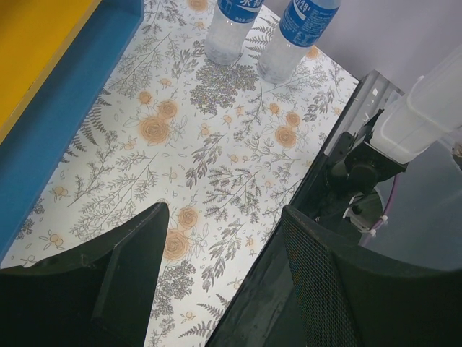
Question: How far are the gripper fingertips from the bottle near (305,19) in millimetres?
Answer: Around 356 mm.

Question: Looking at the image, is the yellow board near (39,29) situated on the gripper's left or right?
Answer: Left.

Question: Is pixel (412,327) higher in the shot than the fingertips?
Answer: No.

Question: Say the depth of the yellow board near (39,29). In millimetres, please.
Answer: Around 270 mm.

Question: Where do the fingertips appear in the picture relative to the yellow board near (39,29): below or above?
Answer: Below.

